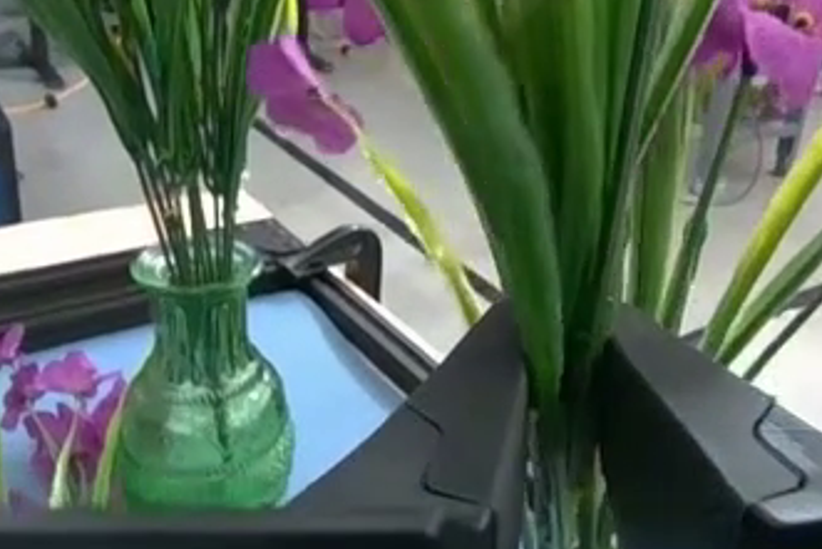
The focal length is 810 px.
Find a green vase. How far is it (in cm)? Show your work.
Location: (209, 428)
Opposite edges: (133, 380), (277, 377)
Apparent size = sqrt((277 - 133)**2 + (380 - 377)**2) = 144 px
True size ~ 5.8 cm
Distance = focal length * true size / apparent size = 810 * 5.8 / 144 = 32.6 cm
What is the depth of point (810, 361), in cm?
221.8
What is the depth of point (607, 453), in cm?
9.7
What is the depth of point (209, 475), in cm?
32.0
